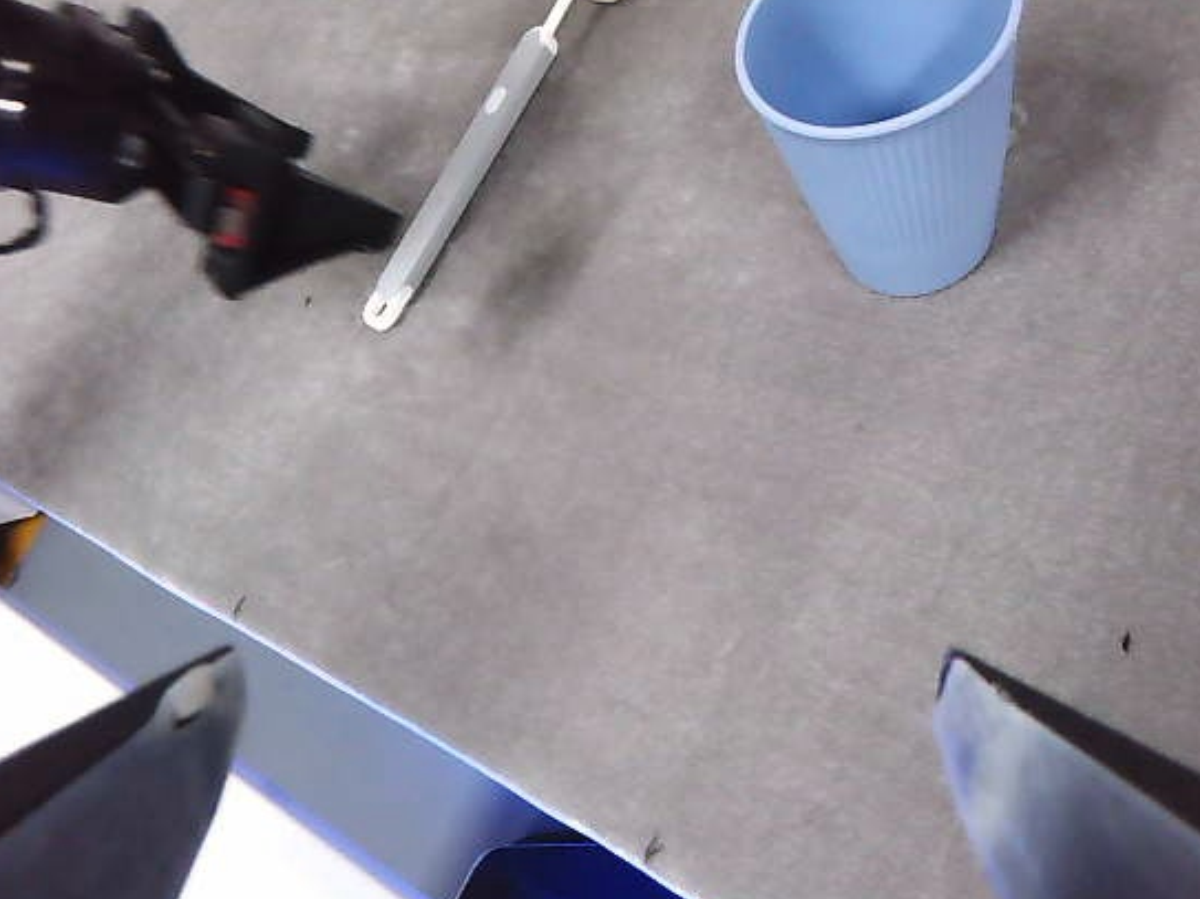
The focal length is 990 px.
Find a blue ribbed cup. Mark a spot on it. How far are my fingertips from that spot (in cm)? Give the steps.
Where the fingertips would meet: pixel (595, 672), depth ≈ 13.4 cm
Blue ribbed cup: pixel (876, 58), depth ≈ 34.5 cm
Forward = object depth − fingertip depth = 34.5 − 13.4 = 21.1 cm
Right of the fingertips ≈ 9.6 cm
Down from the fingertips ≈ -17.1 cm
Distance = √(forward² + right² + down²) = √(21.1² + 9.6² + (-17.1)²) = 28.8 cm
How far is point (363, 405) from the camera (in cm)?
46.2
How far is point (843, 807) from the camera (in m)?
0.318
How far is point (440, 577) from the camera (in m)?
0.410
